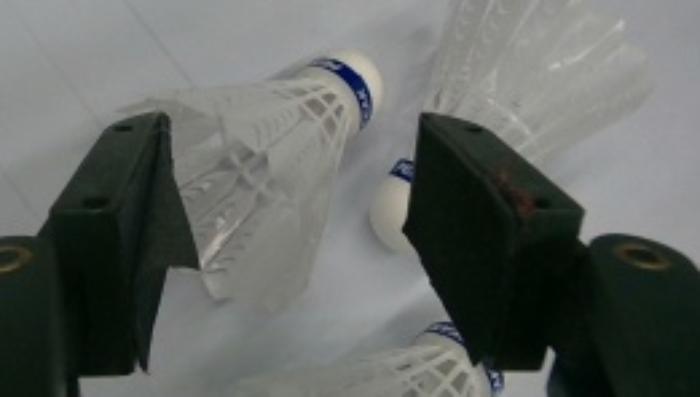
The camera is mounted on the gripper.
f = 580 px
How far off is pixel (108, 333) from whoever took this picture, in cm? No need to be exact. 8 centimetres.
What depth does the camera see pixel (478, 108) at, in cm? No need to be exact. 17 centimetres.
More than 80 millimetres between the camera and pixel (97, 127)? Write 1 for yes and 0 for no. 1
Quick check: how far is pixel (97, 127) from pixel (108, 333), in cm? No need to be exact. 10 centimetres.
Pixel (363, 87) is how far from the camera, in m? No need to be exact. 0.17 metres.
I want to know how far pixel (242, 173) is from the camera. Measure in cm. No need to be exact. 17 centimetres.
